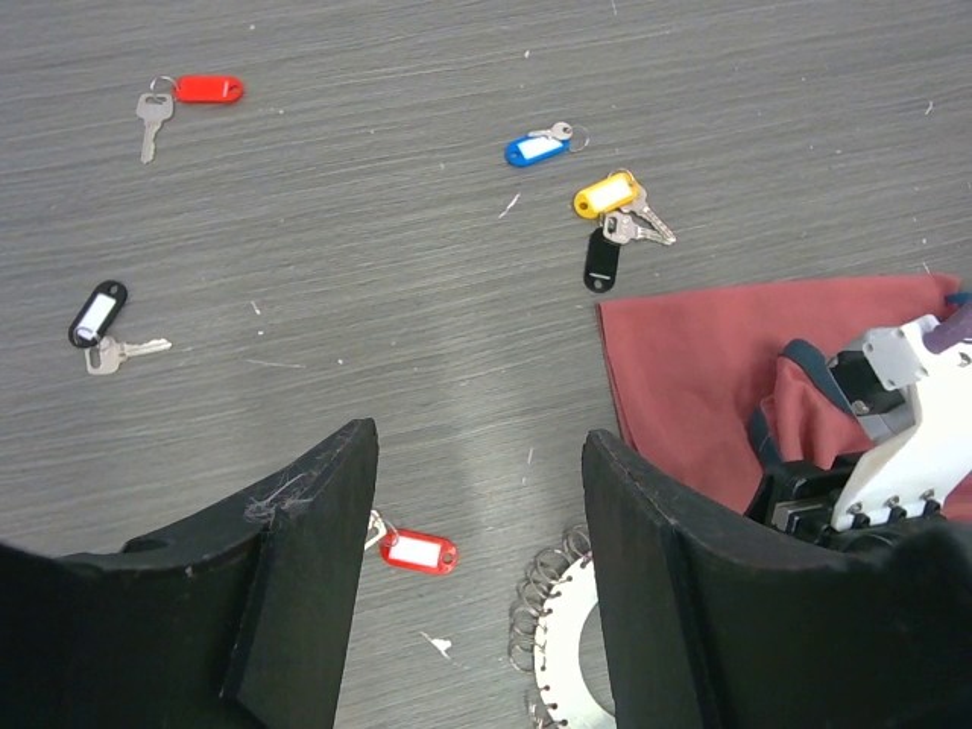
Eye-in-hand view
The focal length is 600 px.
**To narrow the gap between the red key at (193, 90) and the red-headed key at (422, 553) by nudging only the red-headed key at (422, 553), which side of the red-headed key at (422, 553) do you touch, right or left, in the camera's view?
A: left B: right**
B

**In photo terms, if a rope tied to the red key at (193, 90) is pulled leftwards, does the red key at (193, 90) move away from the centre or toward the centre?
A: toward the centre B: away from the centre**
B

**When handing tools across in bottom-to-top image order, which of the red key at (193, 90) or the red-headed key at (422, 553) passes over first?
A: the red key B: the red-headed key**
B

